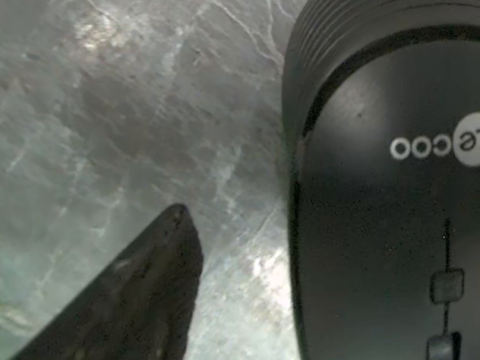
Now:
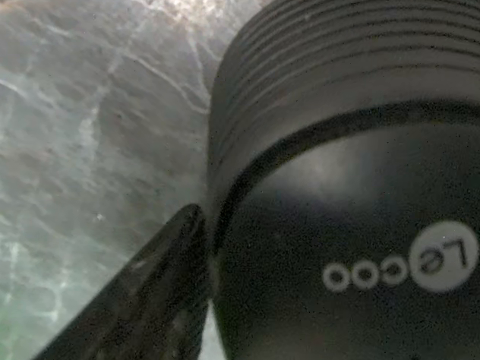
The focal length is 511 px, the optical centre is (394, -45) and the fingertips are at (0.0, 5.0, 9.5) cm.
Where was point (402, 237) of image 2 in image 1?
[449, 121]
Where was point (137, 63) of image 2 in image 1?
[221, 10]
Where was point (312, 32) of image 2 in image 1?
out of view
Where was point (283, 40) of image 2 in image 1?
out of view
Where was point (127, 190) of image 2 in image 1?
[191, 118]
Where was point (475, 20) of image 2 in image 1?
out of view
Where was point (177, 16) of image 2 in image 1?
out of view
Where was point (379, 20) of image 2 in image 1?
out of view
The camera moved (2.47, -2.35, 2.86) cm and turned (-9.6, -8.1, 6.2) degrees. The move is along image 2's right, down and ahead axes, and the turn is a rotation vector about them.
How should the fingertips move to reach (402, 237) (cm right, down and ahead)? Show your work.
Match in image 1: (449, 121)
Lens distortion: small
Without the rotation = (449, 121) rotated by (9.6, 8.1, -6.2) degrees = (533, 23)
Shift in y = 23 - 237 = -214 px
Pixels from centre = 23 - (-45) = 68 px
Depth = (focal length × move down - pixels from centre × move ahead) / shift = (511 × (-2.35) - 68 × 2.86) / (-214) = (-1200.85 - 194.48) / (-214) = -1395.33 / (-214) = 6.5 cm
Right of the camera ≈ 0.1 cm
Down from the camera ≈ 3.4 cm
Offset = (right, down, depth) - fingertips = (0.1, 3.4, 6.5) - (0.0, 5.0, 9.5) = (0.1, -1.6, -3.0) cm
Between the fingers? no
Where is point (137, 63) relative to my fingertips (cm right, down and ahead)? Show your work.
Match in image 1: (221, 10)
Lens distortion: small
Without the rotation = (221, 10) rotated by (9.6, 8.1, -6.2) degrees = (301, -62)
Shift in x = 301 - 137 = 164 px
Pixels from centre = 301 - 394 = -93 px
Depth = (focal length × move right - pixels from centre × move ahead) / shift = (511 × 2.47 - (-93) × 2.86) / 164 = (1262.17 - (-265.98)) / 164 = 1528.15 / 164 = 9.3 cm
Right of the camera = (x - centre x) × depth / focal length = (137 - 394) × 9.3 / 511 = -4.7 cm
Down from the camera = (y - centre y) × depth / focal length = (63 - (-45)) × 9.3 / 511 = 2.0 cm
Offset = (right, down, depth) - fingertips = (-4.7, 2.0, 9.3) - (0.0, 5.0, 9.5) = (-4.7, -3.0, -0.2) cm
Between the fingers? no
